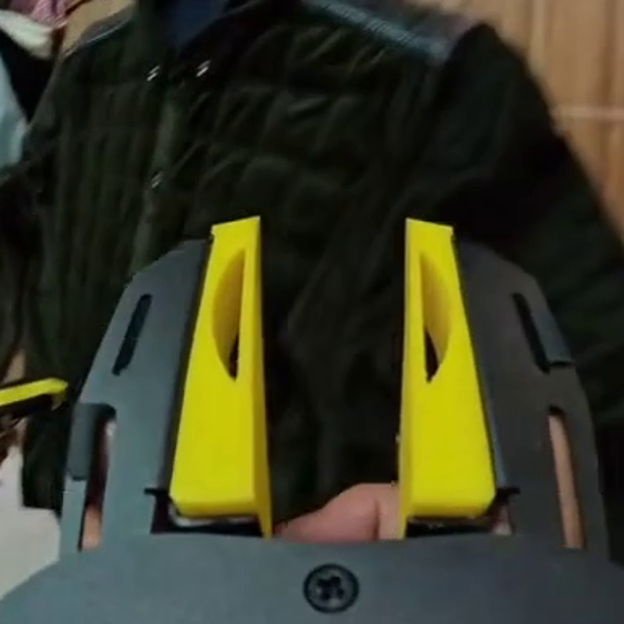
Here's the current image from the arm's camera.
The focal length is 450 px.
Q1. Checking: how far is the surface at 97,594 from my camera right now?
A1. Approx. 5.0 cm

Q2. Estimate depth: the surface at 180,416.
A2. Approx. 7.5 cm

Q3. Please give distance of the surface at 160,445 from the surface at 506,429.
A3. Approx. 5.7 cm

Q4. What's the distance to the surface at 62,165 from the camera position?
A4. Approx. 53.6 cm

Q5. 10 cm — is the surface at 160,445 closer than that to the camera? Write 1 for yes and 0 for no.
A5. 1

